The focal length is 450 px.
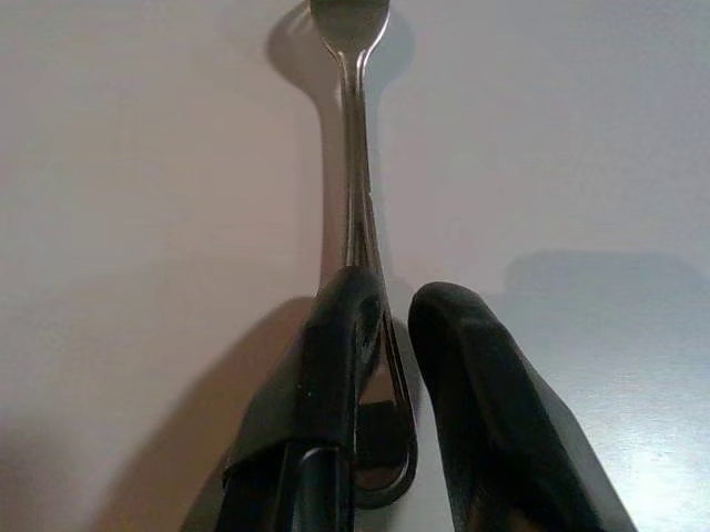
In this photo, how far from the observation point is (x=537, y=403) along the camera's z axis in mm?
63

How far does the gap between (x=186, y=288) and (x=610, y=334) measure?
10.9cm

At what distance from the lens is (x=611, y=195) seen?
0.132 m

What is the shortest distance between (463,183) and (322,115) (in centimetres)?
4.6

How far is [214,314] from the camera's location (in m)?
0.111

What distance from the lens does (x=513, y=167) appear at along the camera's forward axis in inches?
5.28

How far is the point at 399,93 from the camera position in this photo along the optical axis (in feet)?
0.458

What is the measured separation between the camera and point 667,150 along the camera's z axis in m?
0.140

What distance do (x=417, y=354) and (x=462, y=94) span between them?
0.290ft

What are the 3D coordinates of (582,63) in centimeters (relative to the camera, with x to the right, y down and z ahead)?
(7.5, -6.8, 15.0)

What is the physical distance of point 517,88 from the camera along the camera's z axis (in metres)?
0.144

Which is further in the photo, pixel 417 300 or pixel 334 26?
pixel 334 26

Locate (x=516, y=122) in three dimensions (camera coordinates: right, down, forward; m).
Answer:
(0.049, -0.044, 0.140)

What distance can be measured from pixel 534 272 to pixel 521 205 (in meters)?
0.021

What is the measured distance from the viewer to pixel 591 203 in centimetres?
13.1

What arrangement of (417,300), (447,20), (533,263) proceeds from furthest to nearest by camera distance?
(447,20) > (533,263) > (417,300)

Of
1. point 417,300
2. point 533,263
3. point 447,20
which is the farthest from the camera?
point 447,20

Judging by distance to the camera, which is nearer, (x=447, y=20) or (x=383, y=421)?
(x=383, y=421)

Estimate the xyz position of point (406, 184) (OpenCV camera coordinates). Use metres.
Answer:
(0.014, -0.023, 0.129)

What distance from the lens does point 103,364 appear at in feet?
0.347

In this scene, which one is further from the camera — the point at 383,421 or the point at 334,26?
the point at 334,26

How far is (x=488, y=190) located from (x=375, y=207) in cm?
3.4

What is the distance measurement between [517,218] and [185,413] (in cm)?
10.0
